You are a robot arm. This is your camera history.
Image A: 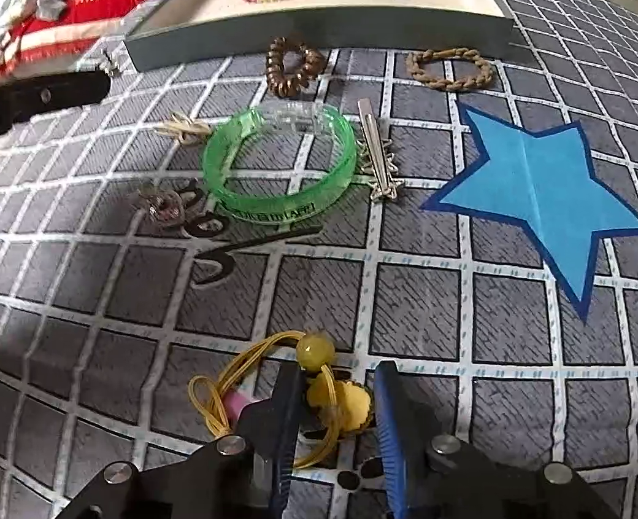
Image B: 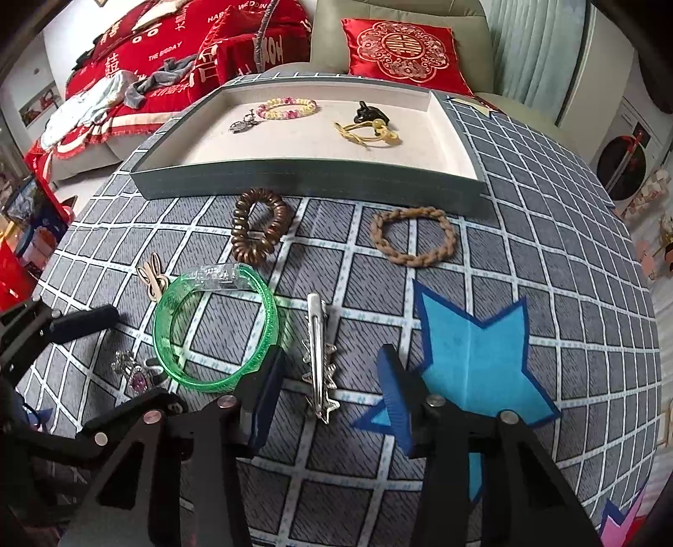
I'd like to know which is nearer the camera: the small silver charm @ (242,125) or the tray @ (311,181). tray
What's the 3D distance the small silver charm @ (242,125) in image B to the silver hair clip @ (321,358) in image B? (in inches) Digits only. 10.1
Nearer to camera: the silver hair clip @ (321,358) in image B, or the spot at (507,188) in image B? silver hair clip @ (321,358) in image B
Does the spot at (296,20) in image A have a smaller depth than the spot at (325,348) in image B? nope
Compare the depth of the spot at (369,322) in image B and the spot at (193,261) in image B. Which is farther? spot at (193,261) in image B
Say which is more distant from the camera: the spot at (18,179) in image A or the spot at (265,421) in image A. spot at (18,179) in image A
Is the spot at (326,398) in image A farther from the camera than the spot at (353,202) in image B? nope
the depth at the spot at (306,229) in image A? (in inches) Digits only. 6.4
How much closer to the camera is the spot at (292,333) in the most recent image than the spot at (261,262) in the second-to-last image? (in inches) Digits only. 0.9
